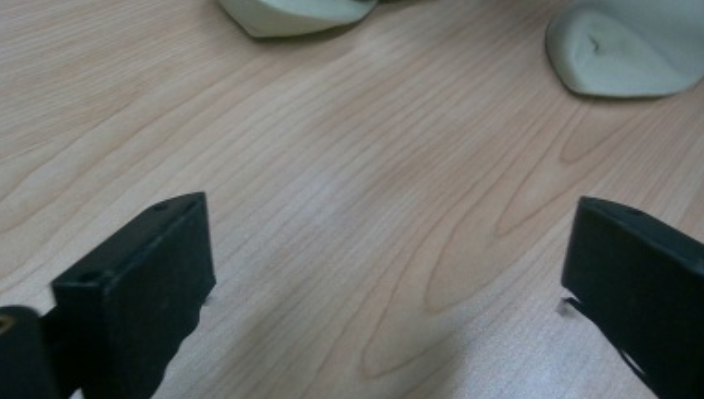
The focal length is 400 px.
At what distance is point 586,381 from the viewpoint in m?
0.119

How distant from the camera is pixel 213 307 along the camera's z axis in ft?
0.390

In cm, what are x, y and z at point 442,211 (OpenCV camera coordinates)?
(3.3, 0.4, 14.5)

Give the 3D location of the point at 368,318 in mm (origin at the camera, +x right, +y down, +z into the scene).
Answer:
(5, 36, 122)

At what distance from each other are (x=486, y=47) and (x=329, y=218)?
0.415ft

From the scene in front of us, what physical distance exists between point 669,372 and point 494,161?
0.103m

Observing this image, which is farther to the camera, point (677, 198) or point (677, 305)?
point (677, 198)

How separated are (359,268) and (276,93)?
83mm

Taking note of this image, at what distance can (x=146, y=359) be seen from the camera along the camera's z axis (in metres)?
0.067

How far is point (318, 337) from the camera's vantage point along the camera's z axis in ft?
0.386

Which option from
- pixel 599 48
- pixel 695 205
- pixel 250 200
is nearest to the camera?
pixel 250 200

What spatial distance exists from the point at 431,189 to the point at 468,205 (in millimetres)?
15

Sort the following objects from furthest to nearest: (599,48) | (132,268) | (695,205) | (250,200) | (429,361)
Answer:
(599,48) > (695,205) > (250,200) > (429,361) > (132,268)

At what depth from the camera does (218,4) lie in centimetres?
19.5

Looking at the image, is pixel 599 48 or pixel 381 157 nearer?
pixel 381 157

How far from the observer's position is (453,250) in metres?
0.137

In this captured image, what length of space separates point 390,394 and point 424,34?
0.537 feet

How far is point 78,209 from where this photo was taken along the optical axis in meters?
0.130

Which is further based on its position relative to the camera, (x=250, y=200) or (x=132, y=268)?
(x=250, y=200)

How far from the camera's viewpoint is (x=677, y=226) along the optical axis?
0.502 ft

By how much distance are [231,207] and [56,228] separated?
0.054m

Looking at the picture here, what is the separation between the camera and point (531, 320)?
127 millimetres

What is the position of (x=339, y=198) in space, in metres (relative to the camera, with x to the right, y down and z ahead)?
(-0.005, 0.000, 0.143)
